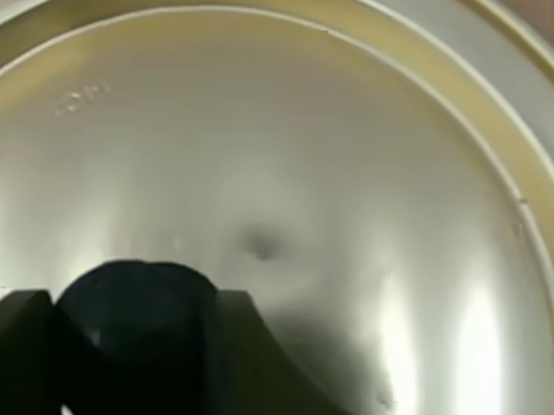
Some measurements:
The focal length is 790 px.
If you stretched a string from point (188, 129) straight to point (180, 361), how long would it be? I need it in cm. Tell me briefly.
The distance of point (188, 129) from point (180, 361) is about 5.2 cm.

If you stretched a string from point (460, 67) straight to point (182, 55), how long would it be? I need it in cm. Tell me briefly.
The distance of point (460, 67) from point (182, 55) is about 5.5 cm.

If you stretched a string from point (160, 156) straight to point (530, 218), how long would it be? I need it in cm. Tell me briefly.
The distance of point (160, 156) from point (530, 218) is about 6.9 cm.

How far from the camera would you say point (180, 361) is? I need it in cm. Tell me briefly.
Seen from the camera, point (180, 361) lies at a depth of 11.9 cm.

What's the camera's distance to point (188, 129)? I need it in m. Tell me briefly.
Seen from the camera, point (188, 129) lies at a depth of 0.154 m.

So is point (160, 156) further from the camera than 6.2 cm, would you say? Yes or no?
yes

